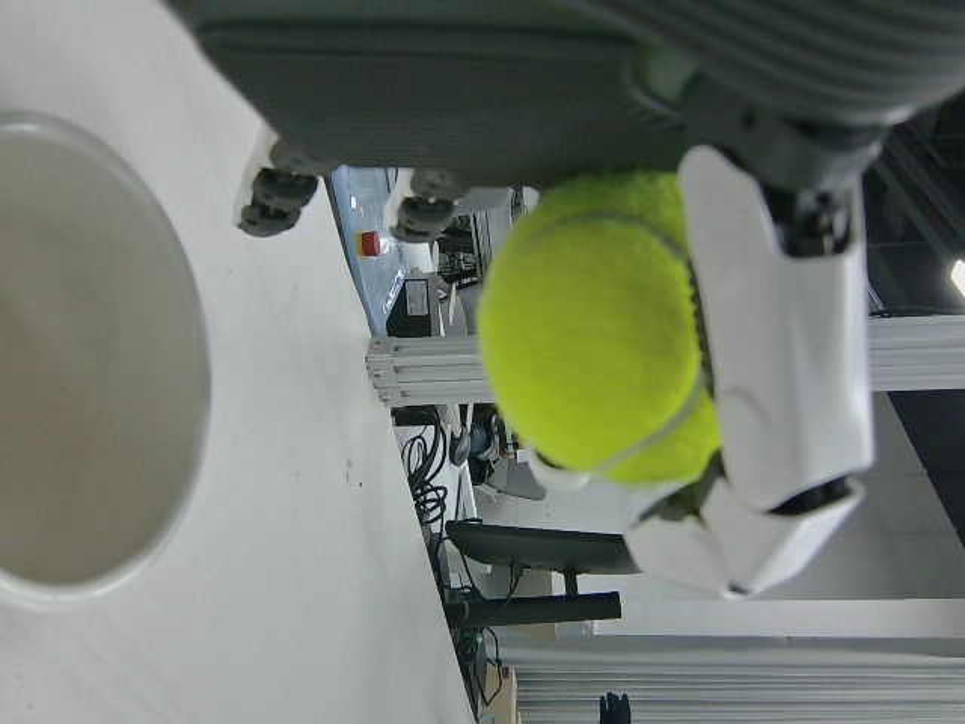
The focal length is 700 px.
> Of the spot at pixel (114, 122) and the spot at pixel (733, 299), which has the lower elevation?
The spot at pixel (114, 122)
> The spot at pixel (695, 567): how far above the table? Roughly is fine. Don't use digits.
Two hundred five millimetres
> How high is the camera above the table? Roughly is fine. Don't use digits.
One hundred eighty-seven millimetres
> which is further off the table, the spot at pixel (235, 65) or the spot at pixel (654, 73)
The spot at pixel (654, 73)
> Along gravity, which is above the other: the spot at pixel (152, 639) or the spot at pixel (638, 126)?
The spot at pixel (638, 126)
